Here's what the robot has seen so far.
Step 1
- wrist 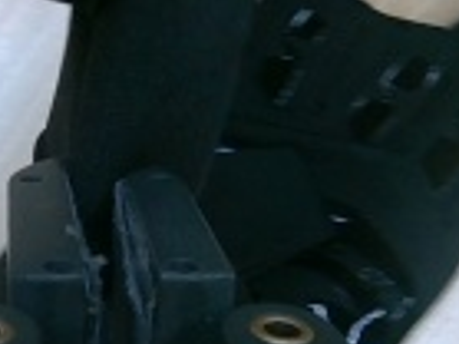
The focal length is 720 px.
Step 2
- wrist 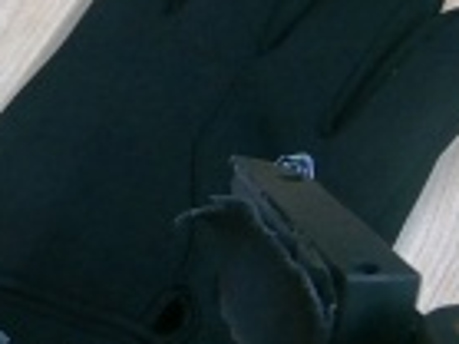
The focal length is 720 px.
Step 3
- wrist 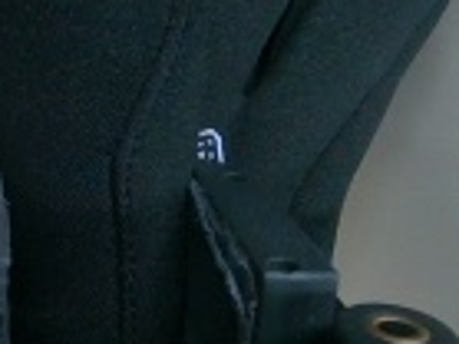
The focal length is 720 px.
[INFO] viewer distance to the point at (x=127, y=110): 101 millimeters
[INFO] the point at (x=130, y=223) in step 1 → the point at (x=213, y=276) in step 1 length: 20 millimeters
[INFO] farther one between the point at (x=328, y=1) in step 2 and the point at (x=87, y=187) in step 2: the point at (x=328, y=1) in step 2
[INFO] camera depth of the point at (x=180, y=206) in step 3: 102 millimeters
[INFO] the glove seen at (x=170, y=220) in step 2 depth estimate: 182 millimeters
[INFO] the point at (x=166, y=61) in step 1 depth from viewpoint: 110 millimeters
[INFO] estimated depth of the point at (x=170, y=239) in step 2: 179 millimeters
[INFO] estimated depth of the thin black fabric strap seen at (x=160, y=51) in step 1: 109 millimeters
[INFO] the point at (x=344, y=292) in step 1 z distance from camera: 210 millimeters
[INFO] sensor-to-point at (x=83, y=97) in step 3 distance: 99 millimeters
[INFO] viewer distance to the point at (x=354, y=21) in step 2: 221 millimeters
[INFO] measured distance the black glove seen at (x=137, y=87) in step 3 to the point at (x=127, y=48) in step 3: 6 millimeters
